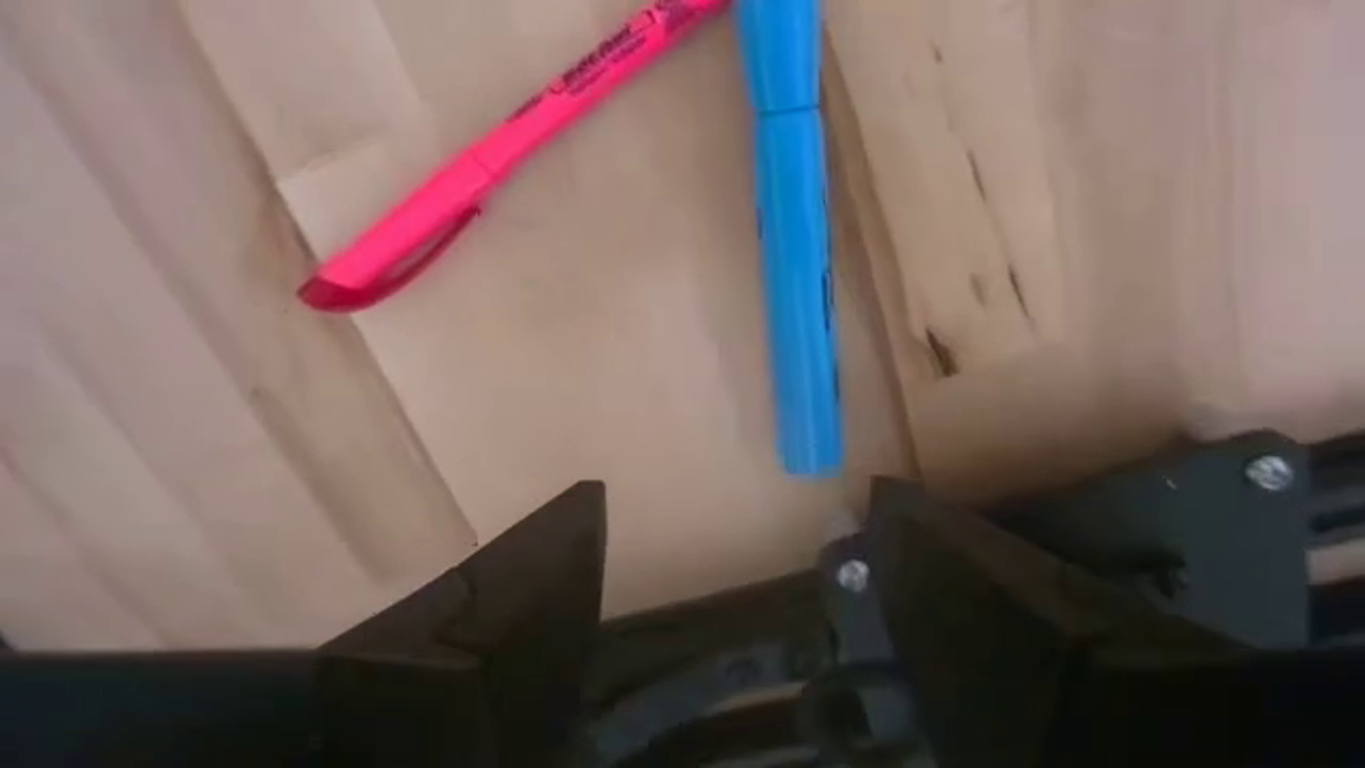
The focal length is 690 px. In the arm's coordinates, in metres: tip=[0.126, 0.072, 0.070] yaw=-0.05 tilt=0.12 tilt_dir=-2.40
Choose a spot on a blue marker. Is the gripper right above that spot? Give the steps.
Blue marker: at (798, 237)
Where the gripper would land: (742, 320)
Offset right in the picture ≈ 0.012 m
Offset up in the picture ≈ 0.027 m
Picture right, in the arm's axes = (cos(yaw), sin(yaw)) = (cos(-0.05), sin(-0.05)) = (0.999, -0.050)
Picture up, in the arm's axes = (-sin(yaw), cos(yaw)) = (0.050, 0.999)
Move = offset right × picture right + offset up × picture up = 0.012 × (0.999, -0.050) + 0.027 × (0.050, 0.999) = (0.013, 0.026) m
Target = tip + move = (0.126, 0.072) + (0.013, 0.026) = (0.139, 0.098) m
Length of the move = √(0.013² + 0.026²) = 0.029 m
Lined up (within 0.02 m)? 0.029 ≥ 0.02, so no
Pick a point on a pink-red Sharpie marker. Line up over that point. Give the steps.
Pink-red Sharpie marker: at (406, 242)
Where the gripper would land: (742, 320)
Offset right in the picture ≈ -0.087 m
Offset up in the picture ≈ 0.023 m
Picture right, in the arm's axes = (cos(yaw), sin(yaw)) = (cos(-0.05), sin(-0.05)) = (0.999, -0.050)
Picture up, in the arm's axes = (-sin(yaw), cos(yaw)) = (0.050, 0.999)
Move = offset right × picture right + offset up × picture up = -0.087 × (0.999, -0.050) + 0.023 × (0.050, 0.999) = (-0.086, 0.027) m
Target = tip + move = (0.126, 0.072) + (-0.086, 0.027) = (0.040, 0.099) m
Length of the move = √((-0.086)² + 0.027²) = 0.090 m
Lined up already (within 0.02 m)? 0.090 ≥ 0.02, so no
